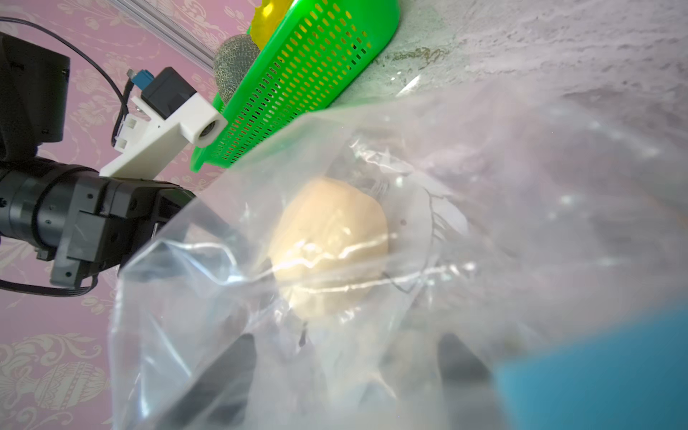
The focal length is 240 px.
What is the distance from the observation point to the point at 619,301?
87 millimetres

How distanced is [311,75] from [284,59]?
1.30 inches

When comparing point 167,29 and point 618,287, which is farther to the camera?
point 167,29

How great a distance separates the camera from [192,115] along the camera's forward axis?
0.181m

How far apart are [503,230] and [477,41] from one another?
13.8 cm

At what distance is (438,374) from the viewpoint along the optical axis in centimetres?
12.1

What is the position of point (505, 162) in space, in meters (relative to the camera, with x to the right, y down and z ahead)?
(0.089, -0.025, 0.133)

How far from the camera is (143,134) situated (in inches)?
7.24

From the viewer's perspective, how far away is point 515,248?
11.6 cm

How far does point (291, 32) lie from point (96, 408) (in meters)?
0.778

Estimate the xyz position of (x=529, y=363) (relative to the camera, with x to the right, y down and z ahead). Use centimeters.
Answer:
(7.6, 5.8, 9.9)

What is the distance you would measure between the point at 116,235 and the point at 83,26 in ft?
2.221

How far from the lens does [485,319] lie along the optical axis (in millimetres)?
115

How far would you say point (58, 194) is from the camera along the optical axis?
0.158m

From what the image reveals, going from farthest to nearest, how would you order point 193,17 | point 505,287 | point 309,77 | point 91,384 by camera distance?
point 193,17 → point 91,384 → point 309,77 → point 505,287

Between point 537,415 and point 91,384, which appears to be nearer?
point 537,415

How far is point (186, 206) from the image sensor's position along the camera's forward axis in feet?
0.614
